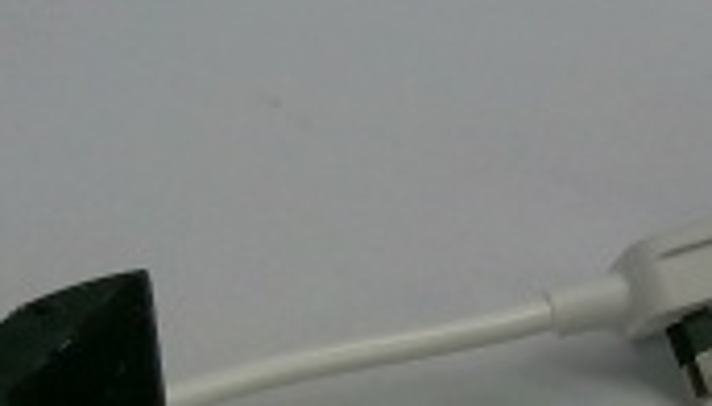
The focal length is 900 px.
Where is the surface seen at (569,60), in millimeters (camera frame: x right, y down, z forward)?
(67, -45, 278)

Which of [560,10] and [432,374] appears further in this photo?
[560,10]

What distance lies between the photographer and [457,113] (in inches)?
10.65

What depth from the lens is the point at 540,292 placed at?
0.714ft

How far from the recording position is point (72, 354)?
0.082 metres

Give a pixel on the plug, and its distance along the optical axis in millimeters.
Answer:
(701, 287), 172 millimeters

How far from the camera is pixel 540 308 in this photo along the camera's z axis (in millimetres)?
187

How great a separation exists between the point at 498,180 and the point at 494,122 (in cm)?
2.5

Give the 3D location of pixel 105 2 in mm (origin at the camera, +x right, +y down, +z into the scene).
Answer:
(-90, -74, 354)

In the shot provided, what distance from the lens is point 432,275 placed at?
0.229m

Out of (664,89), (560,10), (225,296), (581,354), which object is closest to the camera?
(581,354)

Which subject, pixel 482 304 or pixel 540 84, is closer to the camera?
pixel 482 304

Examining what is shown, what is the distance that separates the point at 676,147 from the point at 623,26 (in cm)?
5.9

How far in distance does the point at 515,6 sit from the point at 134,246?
14.5 cm

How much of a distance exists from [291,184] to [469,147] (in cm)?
5.2

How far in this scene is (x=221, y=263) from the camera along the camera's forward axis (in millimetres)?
247

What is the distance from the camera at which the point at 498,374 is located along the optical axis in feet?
0.670

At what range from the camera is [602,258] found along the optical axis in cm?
22.0
